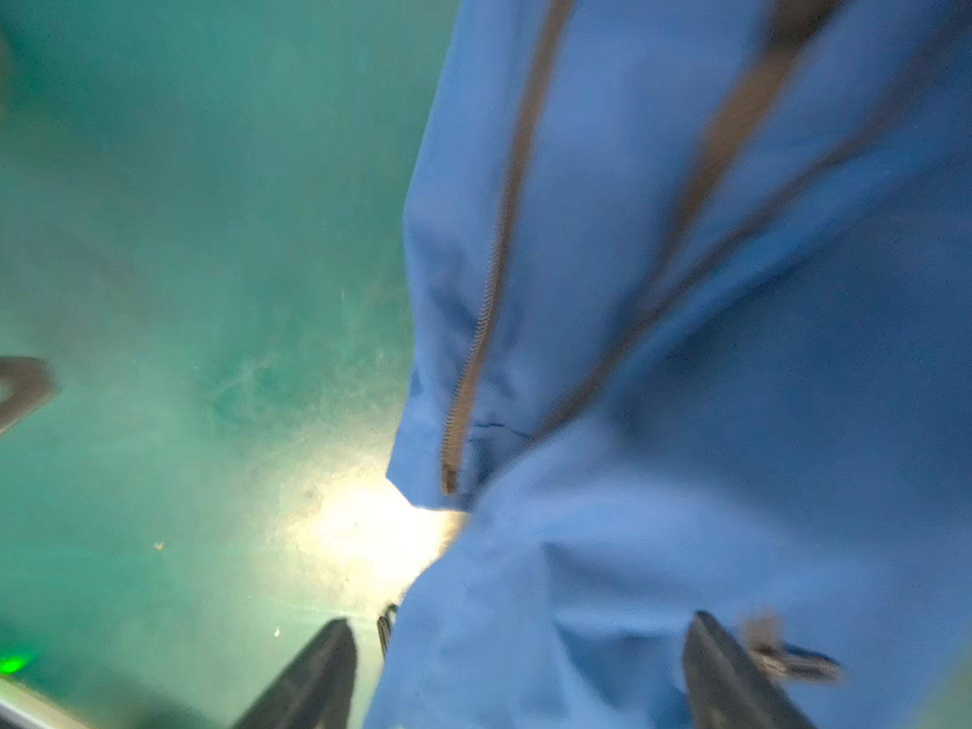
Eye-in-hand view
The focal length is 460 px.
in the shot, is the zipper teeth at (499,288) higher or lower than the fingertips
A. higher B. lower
A
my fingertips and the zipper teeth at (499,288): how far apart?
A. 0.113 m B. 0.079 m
A
